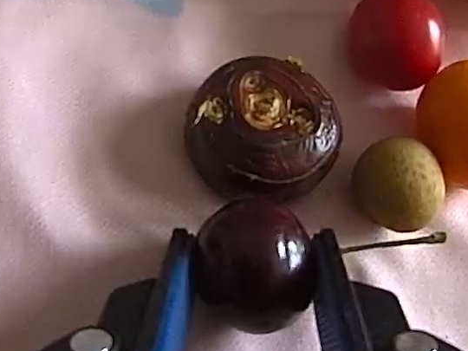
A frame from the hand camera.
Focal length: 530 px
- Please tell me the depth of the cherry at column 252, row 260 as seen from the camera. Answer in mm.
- Around 107 millimetres.
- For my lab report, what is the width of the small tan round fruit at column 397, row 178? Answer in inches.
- roughly 0.9 inches
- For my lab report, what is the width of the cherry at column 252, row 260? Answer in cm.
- Around 2.5 centimetres across.
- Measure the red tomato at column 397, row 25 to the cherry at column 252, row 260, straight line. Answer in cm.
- Just about 8.1 centimetres.
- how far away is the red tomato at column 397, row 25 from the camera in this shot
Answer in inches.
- Estimated at 5.9 inches.
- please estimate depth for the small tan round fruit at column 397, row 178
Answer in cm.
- 12.9 centimetres or so.
